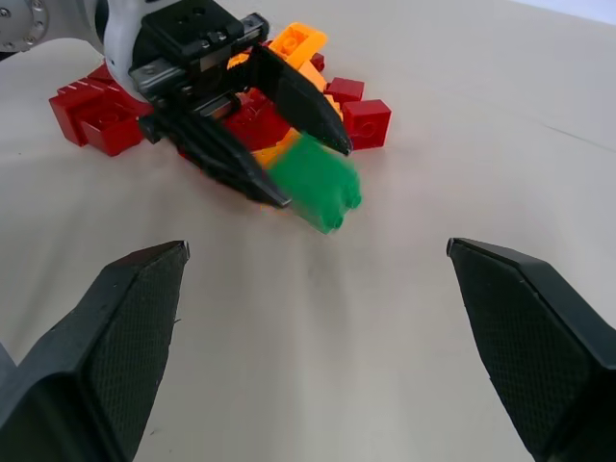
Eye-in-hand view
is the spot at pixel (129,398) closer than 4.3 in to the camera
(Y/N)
Y

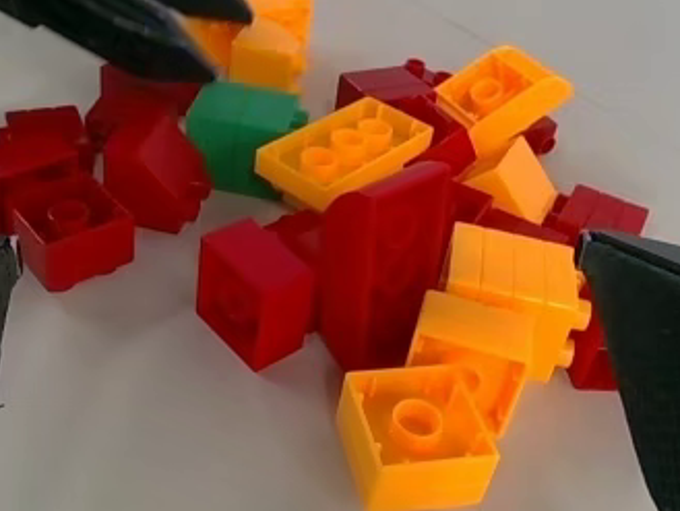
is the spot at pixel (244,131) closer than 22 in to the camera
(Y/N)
Y

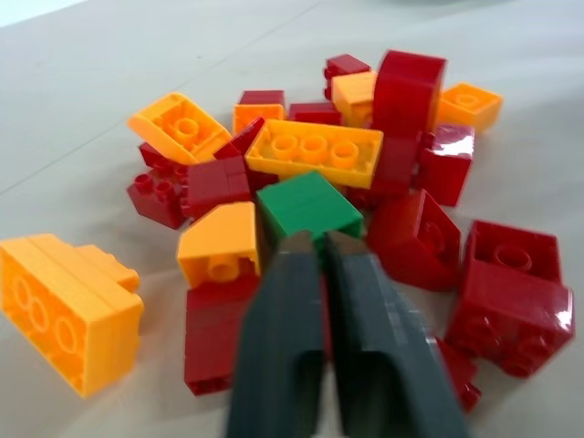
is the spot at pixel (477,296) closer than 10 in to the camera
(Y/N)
Y

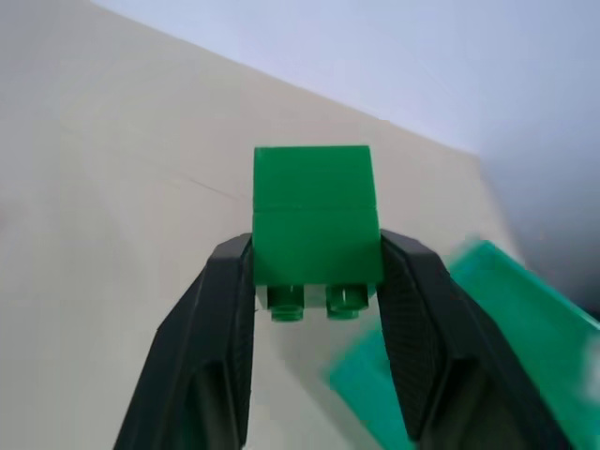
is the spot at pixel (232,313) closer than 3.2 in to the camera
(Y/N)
Y

